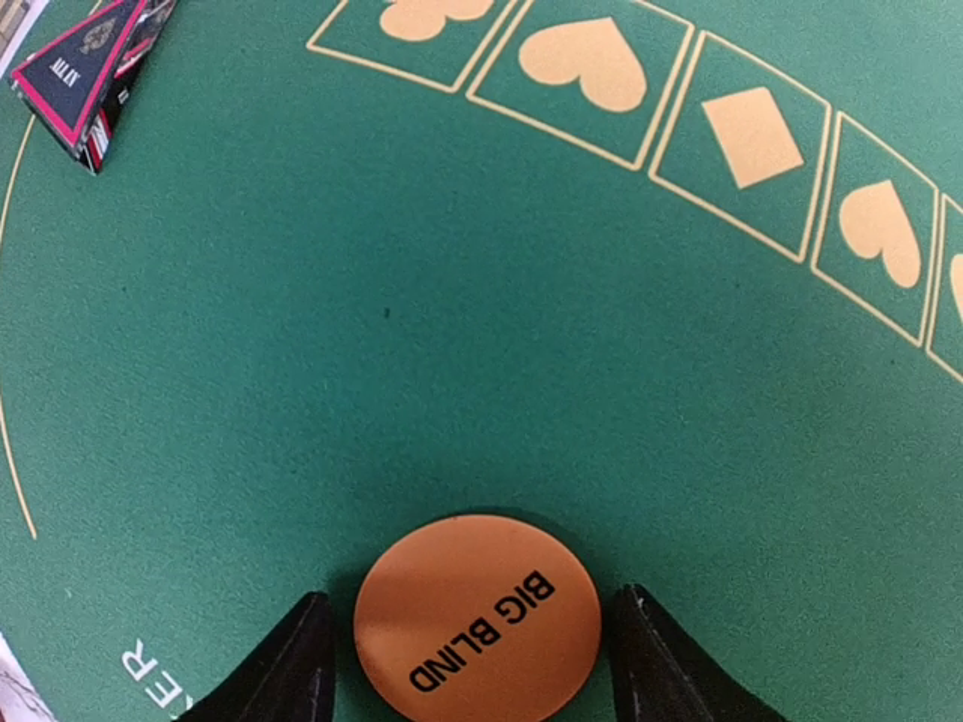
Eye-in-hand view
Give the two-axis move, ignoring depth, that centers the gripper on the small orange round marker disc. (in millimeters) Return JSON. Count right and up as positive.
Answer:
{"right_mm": 1, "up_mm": 5}
